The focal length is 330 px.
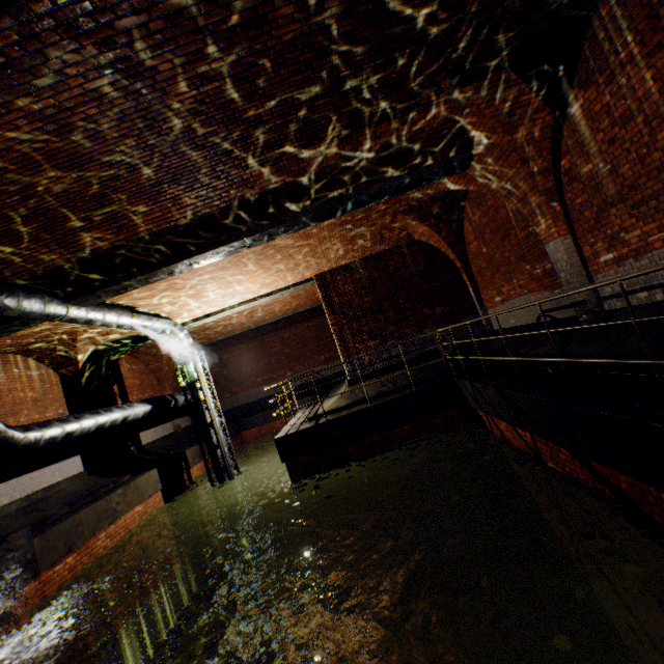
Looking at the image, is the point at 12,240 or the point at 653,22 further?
the point at 12,240

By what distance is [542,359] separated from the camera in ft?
14.5

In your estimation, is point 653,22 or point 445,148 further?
point 445,148

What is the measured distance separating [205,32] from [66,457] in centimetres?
1247

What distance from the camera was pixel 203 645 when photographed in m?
9.11

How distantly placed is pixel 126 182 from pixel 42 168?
36.2 inches

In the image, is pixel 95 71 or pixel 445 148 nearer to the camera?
pixel 95 71

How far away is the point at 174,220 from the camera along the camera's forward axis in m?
5.79

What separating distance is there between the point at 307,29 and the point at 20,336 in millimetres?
9916

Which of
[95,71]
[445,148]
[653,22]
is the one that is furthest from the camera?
[445,148]

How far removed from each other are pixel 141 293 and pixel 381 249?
24.1 ft

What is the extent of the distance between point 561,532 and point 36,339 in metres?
13.4

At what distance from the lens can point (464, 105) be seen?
532cm

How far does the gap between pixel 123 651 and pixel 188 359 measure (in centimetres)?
752

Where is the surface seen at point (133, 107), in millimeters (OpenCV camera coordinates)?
(-2155, -2437, 3602)

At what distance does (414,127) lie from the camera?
5520 mm

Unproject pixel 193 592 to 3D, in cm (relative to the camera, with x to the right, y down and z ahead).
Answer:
(-450, 849, 1080)

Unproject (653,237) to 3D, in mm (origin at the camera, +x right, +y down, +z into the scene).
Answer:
(4590, -1357, 4746)

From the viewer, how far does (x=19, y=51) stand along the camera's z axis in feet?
8.57

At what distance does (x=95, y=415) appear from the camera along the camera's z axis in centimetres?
897

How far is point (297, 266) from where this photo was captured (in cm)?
1059

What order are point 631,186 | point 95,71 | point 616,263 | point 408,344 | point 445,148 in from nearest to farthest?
point 95,71 → point 631,186 → point 616,263 → point 445,148 → point 408,344

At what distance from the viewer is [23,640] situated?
20.0 feet
